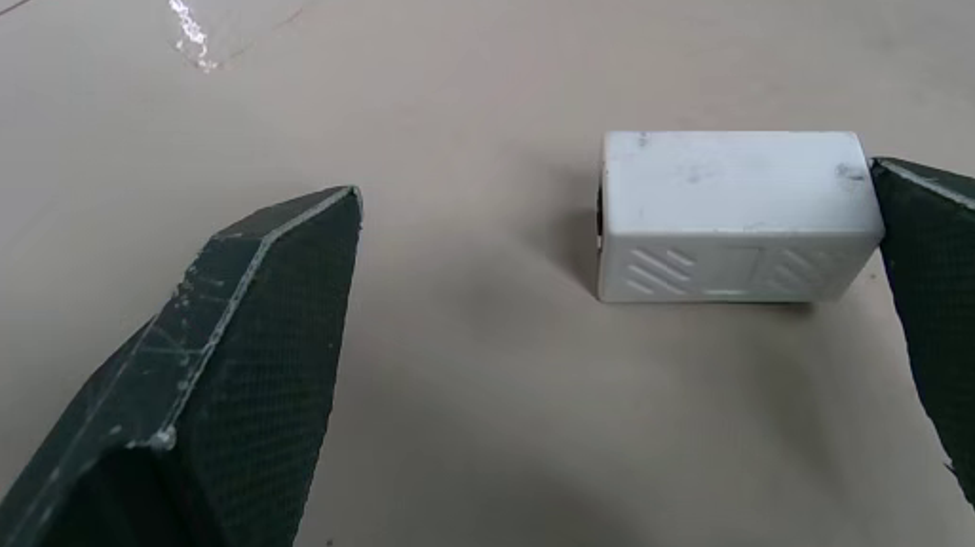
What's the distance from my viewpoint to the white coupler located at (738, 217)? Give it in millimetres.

94 mm

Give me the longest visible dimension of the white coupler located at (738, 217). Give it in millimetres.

35 mm

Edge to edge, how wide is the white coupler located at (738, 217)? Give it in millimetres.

25 mm

